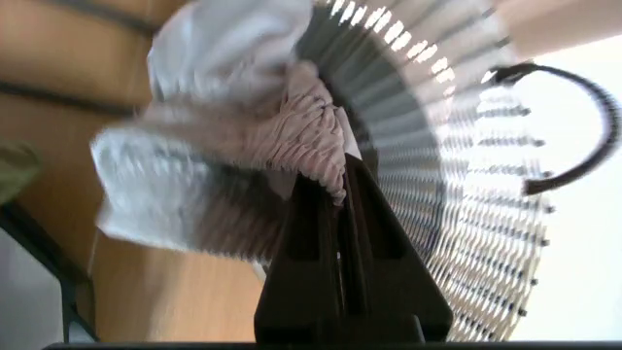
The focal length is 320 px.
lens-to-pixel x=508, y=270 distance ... 38.0 cm.
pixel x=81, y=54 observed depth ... 53.0 cm.
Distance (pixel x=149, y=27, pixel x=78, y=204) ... 34.0 cm.
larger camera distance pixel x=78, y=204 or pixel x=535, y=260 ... Pixel x=78, y=204.
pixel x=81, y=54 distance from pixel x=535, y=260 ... 73.8 cm.
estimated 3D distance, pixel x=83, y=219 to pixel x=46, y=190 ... 7.4 cm.
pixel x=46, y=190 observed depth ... 52.7 cm.
